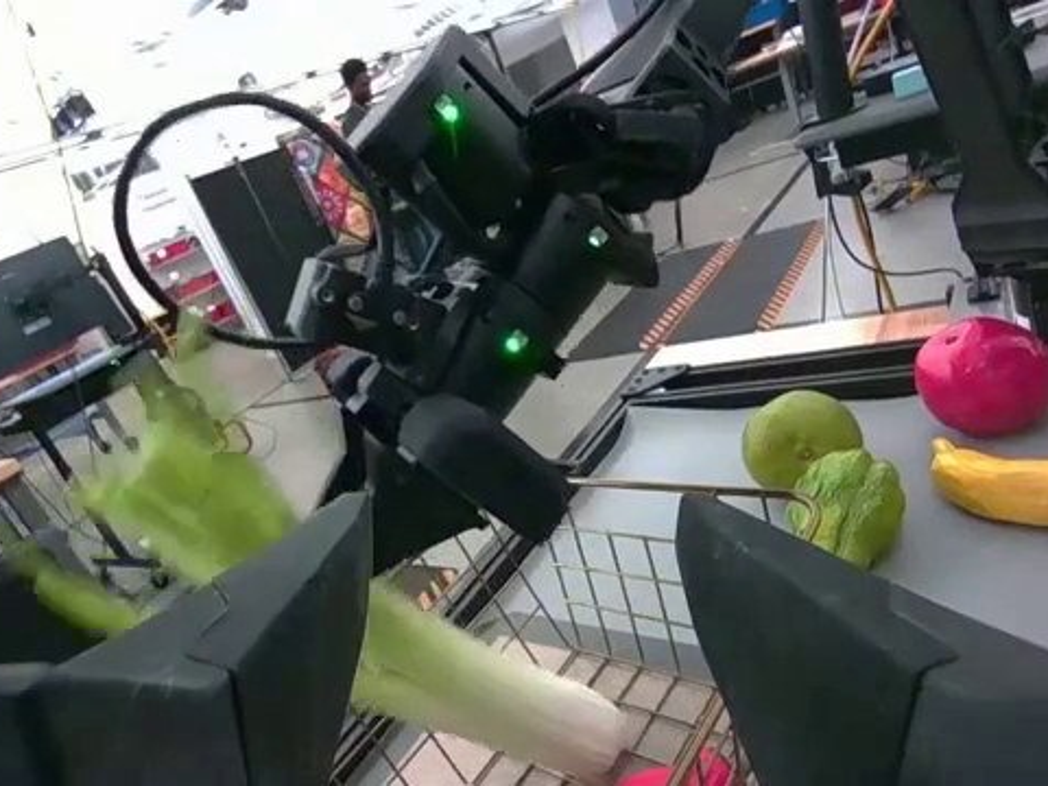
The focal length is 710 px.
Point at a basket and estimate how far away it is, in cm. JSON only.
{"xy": [584, 614], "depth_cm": 50.9}
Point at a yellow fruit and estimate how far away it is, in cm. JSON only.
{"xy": [1040, 492], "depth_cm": 39.5}
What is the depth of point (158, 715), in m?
0.047
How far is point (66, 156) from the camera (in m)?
4.415
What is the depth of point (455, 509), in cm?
29.5
